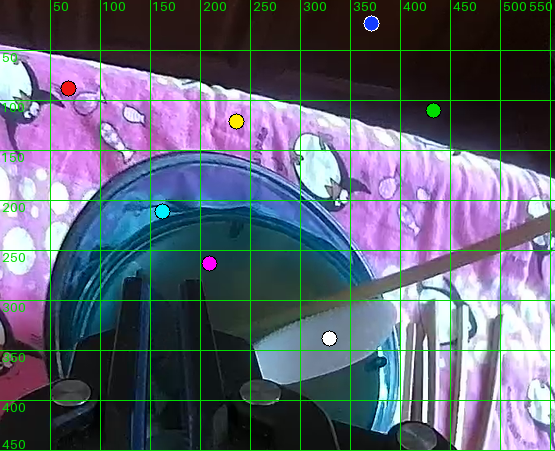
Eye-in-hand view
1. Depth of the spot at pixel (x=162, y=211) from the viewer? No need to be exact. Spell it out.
One hundred sixty-two millimetres
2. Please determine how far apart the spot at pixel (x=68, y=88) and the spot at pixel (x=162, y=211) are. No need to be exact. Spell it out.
One hundred fifty-two millimetres
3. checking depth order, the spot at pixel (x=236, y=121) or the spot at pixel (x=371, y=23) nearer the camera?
The spot at pixel (x=236, y=121)
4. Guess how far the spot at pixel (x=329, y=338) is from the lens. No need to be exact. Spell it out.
One hundred sixty millimetres
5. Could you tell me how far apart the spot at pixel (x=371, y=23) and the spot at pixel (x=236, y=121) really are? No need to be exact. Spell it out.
Seven hundred twenty-three millimetres
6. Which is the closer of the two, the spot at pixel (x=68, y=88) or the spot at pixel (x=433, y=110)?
The spot at pixel (x=68, y=88)
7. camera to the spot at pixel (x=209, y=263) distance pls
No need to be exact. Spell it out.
One hundred seventy-six millimetres
